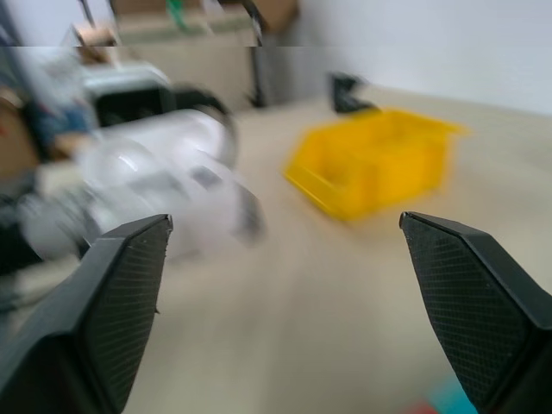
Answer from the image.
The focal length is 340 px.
What's the camera's distance to point (525, 336) (centimetres)? Answer in JSON.
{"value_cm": 5.7}
Give the depth of point (141, 339) relative to the camera. I need it in centimetres. Answer in JSON.
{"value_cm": 7.6}
Do you think point (528, 360) or point (418, 226) is closer to the camera? Answer in JSON.
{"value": "point (528, 360)"}
Which of the two, point (16, 225) or point (135, 275), is further from the camera? Answer in JSON.
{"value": "point (16, 225)"}
Range to point (468, 246) (centimetres)? Answer in JSON.
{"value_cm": 7.2}
